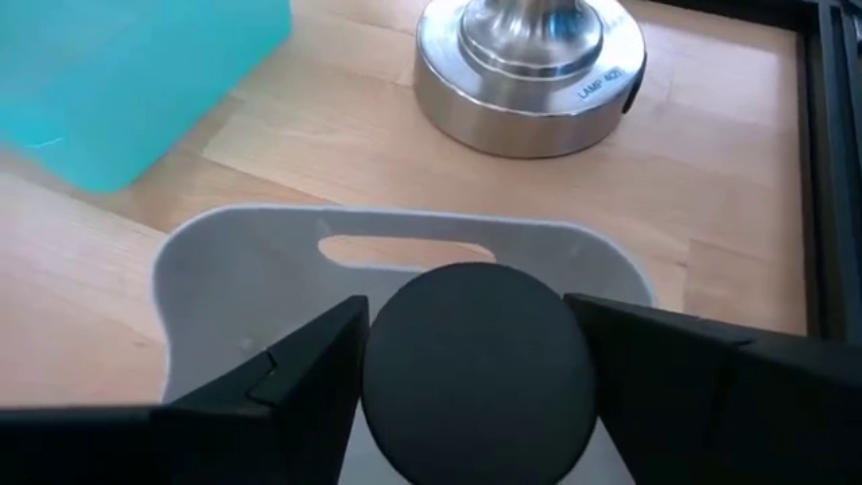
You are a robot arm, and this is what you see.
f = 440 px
> If this photo were turned upside down, would the black round cap at x=480, y=376 show up to the left or right of the blue block at x=121, y=66?
A. right
B. left
B. left
> Knock the blue block at x=121, y=66 into the black round cap at x=480, y=376: which way does the black round cap at x=480, y=376 go on camera, right or left?
A. left
B. right
B. right
